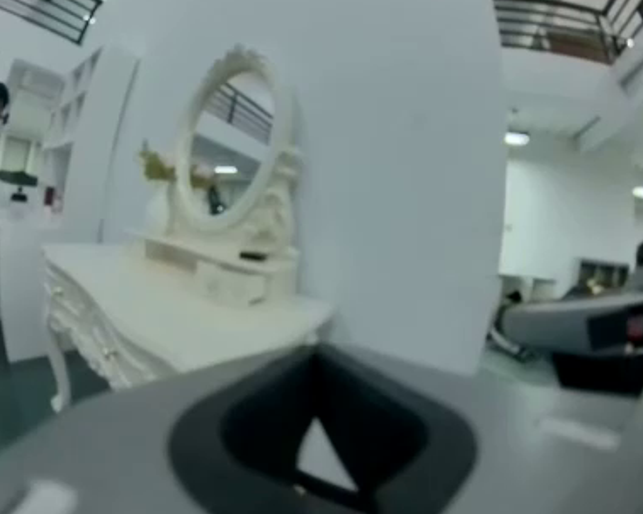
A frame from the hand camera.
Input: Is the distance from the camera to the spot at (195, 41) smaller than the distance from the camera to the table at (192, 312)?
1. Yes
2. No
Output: 2
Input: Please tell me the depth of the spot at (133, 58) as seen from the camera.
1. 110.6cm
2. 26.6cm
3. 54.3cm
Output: 1
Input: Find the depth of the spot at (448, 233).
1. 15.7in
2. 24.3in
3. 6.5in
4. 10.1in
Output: 2
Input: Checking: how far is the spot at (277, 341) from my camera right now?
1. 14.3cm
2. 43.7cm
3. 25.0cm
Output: 2
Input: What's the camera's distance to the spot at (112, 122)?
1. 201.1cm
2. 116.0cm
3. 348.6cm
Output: 2
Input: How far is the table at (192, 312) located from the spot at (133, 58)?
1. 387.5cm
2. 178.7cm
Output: 2
